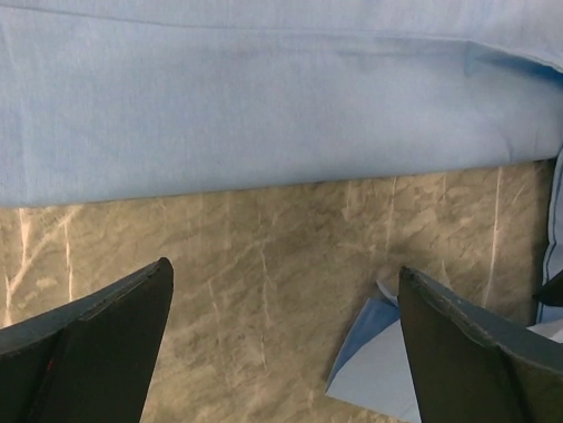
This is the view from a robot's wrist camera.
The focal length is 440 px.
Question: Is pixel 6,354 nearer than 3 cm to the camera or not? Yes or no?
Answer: No.

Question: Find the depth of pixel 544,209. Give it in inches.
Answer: 11.5 in.

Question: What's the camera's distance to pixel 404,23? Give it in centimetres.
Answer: 25.6 cm.

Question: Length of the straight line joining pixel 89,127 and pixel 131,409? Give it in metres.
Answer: 0.158 m.

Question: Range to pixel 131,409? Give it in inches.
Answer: 4.6 in.

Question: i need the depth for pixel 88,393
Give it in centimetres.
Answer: 9.4 cm.

